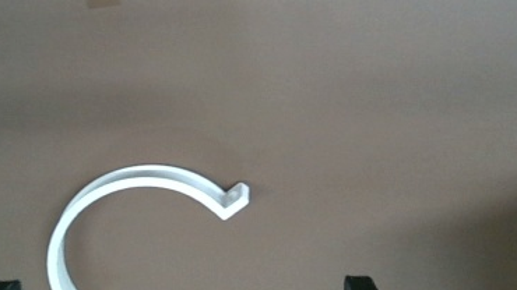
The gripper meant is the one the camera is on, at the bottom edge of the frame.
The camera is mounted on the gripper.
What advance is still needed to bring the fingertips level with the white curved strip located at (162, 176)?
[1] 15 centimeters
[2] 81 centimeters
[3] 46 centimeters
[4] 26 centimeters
[4]
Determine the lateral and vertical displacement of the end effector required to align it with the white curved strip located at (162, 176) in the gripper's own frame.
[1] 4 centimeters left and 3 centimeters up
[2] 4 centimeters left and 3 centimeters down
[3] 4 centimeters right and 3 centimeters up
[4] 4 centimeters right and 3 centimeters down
[2]
